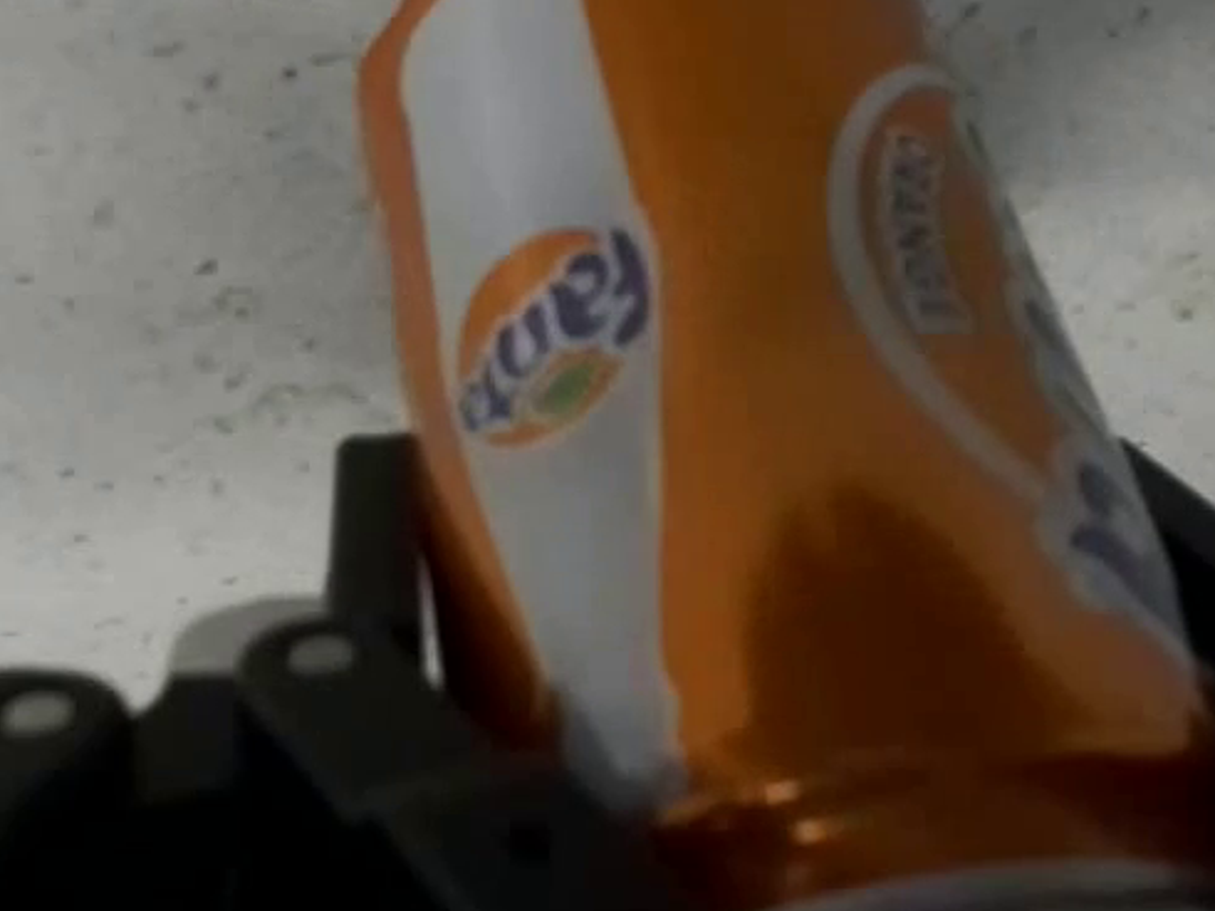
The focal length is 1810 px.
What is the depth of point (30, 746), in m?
0.111
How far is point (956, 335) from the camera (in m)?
0.139
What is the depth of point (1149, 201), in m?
0.250
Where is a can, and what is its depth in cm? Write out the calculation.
Location: (726, 204)
Opposite edges: (429, 528), (1057, 314)
Size in pixels = sqrt((1057 - 429)**2 + (528 - 314)**2) = 663 px
Actual size ~ 5.4 cm
Depth = focal length * actual size / size in pixels = 1810 * 5.4 / 663 = 14.7 cm
